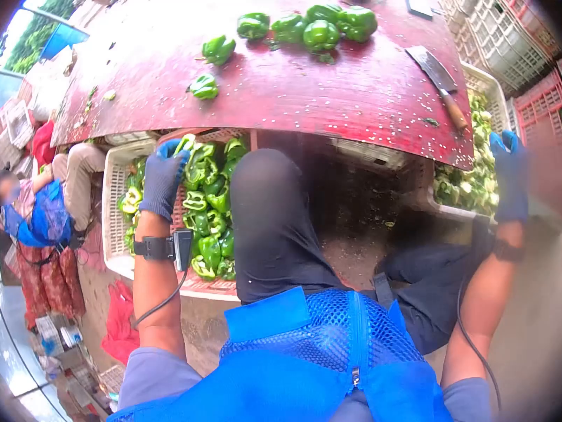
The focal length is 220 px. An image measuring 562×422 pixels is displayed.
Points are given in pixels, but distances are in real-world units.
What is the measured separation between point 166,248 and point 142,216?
65 millimetres

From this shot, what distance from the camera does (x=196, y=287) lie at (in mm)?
618

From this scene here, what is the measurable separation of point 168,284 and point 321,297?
0.251 m

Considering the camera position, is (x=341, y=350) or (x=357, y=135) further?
(x=357, y=135)

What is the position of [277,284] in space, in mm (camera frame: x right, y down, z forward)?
(-5, 122, 345)

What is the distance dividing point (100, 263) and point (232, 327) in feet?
4.437

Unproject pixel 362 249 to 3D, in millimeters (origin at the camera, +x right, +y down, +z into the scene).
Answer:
(292, 137, 726)

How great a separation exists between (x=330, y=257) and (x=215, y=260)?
1.299ft

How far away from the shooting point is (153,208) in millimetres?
288

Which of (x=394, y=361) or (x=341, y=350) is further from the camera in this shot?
(x=341, y=350)

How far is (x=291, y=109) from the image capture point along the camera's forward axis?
433 mm

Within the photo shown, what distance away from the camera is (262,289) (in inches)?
13.86

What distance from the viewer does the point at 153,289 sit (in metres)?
0.282

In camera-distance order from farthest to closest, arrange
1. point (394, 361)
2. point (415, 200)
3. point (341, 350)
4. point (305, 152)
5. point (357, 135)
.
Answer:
point (305, 152)
point (415, 200)
point (357, 135)
point (341, 350)
point (394, 361)

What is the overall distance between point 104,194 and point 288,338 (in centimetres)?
89.6

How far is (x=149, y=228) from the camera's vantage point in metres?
0.286

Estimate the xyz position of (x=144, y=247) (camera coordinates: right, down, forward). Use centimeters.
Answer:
(-20.7, 5.5, 27.9)

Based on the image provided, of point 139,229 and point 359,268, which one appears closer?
point 139,229

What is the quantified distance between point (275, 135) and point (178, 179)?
40.7cm

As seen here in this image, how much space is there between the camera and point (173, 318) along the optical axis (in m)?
0.296

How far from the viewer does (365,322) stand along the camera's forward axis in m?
0.251

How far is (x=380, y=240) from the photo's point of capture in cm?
71.0

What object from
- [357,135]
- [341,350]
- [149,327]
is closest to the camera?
[341,350]
